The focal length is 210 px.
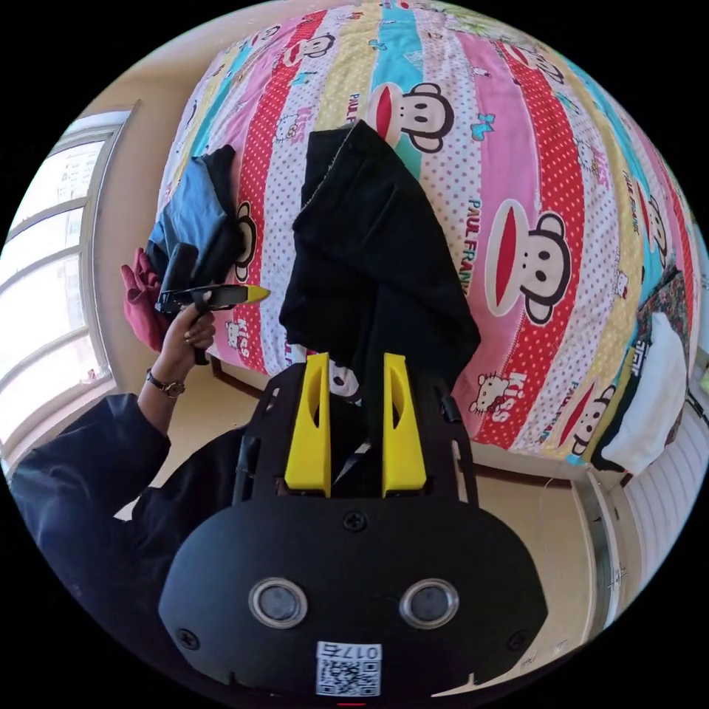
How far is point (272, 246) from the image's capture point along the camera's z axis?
37.7 centimetres

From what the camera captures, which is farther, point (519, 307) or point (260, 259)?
point (260, 259)

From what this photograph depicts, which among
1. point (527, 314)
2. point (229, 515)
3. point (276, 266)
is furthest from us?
point (276, 266)

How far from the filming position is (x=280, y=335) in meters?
0.434

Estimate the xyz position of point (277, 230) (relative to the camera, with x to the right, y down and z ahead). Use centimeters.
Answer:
(-16.1, -27.3, 36.0)

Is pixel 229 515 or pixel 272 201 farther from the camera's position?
pixel 272 201

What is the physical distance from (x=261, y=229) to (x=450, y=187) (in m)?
0.380

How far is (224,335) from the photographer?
50.7cm

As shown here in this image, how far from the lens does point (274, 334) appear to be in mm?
439

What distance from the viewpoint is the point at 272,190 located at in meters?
0.327

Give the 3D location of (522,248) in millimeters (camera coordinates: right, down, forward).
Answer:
(269, -181, 235)

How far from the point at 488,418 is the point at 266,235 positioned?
0.584 m

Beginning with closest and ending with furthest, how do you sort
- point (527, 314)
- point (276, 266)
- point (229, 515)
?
point (229, 515)
point (527, 314)
point (276, 266)

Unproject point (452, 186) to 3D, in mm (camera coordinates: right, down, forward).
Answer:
(157, -282, 239)

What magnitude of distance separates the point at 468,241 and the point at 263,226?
0.406 m

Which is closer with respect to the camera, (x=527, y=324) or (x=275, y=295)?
(x=527, y=324)

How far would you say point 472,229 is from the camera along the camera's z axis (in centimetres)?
25.7

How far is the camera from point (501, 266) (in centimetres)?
26.1

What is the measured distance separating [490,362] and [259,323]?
484 mm

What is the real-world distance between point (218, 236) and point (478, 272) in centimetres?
52.9

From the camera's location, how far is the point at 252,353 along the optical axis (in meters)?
0.485

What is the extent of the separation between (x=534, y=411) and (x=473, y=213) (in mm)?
377

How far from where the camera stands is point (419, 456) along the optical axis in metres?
0.066
